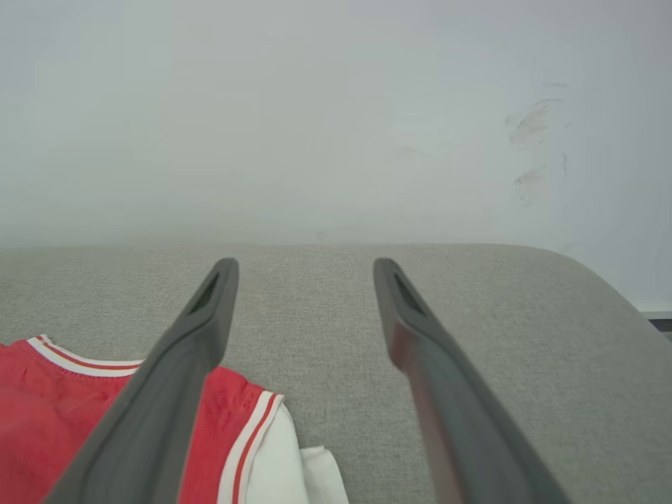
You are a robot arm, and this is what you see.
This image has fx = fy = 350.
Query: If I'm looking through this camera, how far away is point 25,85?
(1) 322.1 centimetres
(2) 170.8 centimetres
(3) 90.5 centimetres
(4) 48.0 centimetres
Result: (4) 48.0 centimetres
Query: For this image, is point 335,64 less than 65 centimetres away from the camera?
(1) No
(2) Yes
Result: (2) Yes
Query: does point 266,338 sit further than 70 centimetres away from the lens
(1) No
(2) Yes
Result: (1) No
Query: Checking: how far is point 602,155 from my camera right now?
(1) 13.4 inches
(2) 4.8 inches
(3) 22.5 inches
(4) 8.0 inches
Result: (3) 22.5 inches
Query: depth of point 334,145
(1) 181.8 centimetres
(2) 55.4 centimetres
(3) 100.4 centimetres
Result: (2) 55.4 centimetres
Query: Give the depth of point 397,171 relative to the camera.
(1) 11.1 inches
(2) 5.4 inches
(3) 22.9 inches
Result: (3) 22.9 inches
